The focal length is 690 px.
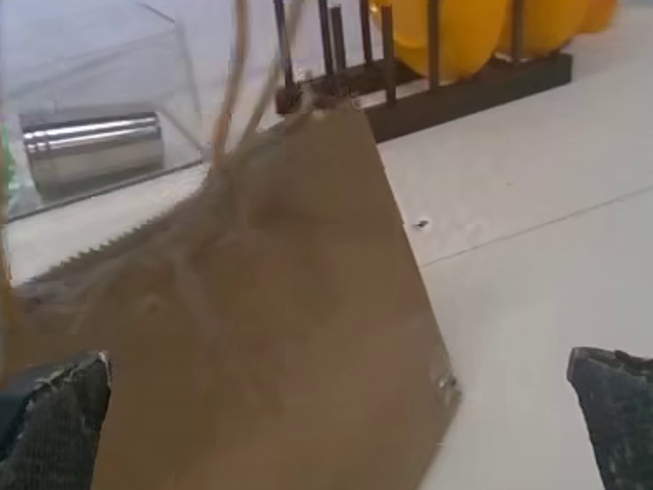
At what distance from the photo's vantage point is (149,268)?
15.9 centimetres

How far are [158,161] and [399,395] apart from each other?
0.31 metres

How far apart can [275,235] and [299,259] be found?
1.1cm

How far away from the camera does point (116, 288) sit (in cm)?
15.0

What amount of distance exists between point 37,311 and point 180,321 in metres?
0.04

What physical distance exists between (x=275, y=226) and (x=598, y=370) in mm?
115

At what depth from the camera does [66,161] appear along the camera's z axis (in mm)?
457

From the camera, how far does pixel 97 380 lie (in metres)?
0.10

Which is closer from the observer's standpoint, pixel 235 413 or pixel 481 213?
pixel 235 413

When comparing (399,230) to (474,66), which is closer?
(399,230)

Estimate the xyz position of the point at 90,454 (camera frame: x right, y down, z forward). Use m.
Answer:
(-0.033, 0.030, 0.092)

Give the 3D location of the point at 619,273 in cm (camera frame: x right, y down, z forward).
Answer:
(13.5, 1.4, 32.1)

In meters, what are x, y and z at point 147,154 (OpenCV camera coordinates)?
(-0.126, -0.063, 0.478)

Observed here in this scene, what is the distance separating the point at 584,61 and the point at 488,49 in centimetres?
13.4

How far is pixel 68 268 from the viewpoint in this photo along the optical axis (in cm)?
14.4

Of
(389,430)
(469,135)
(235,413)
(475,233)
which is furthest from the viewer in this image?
(469,135)

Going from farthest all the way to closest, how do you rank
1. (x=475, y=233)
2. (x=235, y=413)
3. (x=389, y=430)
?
1. (x=475, y=233)
2. (x=389, y=430)
3. (x=235, y=413)

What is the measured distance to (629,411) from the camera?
0.09 metres

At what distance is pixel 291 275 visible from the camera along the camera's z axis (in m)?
0.20

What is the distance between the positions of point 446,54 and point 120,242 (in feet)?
1.34

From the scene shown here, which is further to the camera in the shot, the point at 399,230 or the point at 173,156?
the point at 173,156

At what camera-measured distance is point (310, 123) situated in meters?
0.20

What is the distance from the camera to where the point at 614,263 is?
1.083 ft
